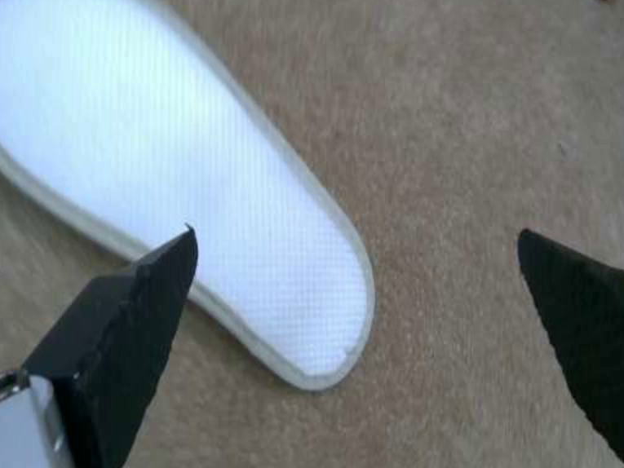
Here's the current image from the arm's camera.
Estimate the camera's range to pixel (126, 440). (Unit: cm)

8.0

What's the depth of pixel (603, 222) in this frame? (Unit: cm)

37.6

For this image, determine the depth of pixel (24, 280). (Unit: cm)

21.7

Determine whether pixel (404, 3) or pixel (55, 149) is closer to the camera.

pixel (55, 149)

